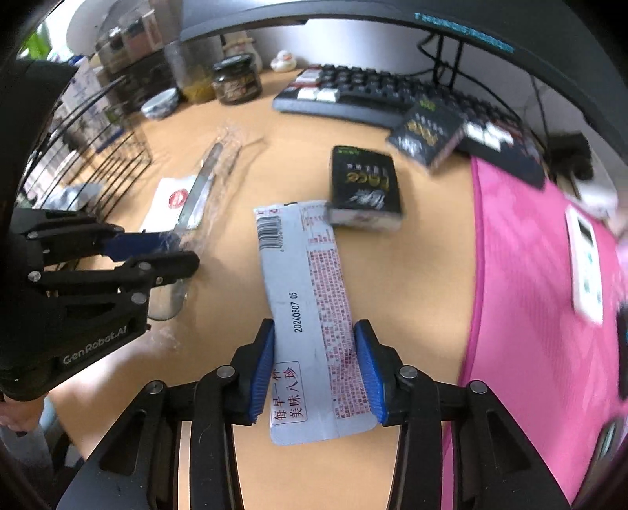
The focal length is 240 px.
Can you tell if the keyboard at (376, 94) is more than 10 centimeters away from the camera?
yep
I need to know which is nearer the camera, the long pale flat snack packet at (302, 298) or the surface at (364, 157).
From the camera's viewpoint, the closer of the long pale flat snack packet at (302, 298) and the surface at (364, 157) is the long pale flat snack packet at (302, 298).
